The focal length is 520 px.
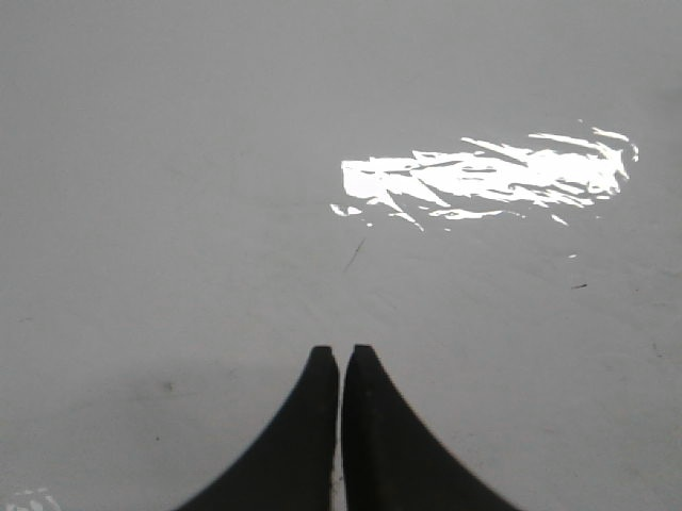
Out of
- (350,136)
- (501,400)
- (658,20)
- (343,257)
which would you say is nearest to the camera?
(501,400)

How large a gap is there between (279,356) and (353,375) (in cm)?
10.5

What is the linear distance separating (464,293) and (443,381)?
0.04 meters

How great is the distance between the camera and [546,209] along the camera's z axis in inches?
8.96

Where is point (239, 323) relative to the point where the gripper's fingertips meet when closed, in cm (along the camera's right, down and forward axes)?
(-3.9, 0.1, 8.7)

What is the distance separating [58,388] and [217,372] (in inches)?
2.21

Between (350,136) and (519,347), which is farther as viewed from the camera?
(350,136)

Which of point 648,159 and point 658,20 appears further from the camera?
point 658,20

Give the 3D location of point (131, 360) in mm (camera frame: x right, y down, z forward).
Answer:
(-78, 47, 195)

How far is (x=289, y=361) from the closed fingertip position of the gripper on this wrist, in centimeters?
8.5

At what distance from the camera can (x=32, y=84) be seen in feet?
0.79

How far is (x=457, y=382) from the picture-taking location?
0.20 metres

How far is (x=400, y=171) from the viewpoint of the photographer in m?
0.23

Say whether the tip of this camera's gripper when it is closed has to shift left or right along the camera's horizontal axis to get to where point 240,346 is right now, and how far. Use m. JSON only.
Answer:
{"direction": "left", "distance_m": 0.038}

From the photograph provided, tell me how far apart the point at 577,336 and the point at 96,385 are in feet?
0.59

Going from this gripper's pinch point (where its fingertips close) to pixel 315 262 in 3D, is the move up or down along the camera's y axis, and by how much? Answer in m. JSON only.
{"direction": "up", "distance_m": 0.021}

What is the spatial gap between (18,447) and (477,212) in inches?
7.63

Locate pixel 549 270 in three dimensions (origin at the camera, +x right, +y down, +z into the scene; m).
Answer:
(0.085, 0.015, 0.216)

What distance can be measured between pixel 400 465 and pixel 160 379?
5.69 inches

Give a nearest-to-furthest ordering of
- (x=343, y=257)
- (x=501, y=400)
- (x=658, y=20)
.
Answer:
(x=501, y=400), (x=343, y=257), (x=658, y=20)

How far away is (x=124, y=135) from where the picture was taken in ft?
0.76

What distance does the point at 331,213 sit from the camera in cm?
22.3

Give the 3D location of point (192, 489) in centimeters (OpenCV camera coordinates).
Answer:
(-5.0, 8.6, 17.9)

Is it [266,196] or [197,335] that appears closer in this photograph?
[197,335]

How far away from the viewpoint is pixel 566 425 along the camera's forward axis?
7.58 inches

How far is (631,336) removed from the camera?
0.21 m

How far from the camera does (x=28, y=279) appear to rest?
206 mm
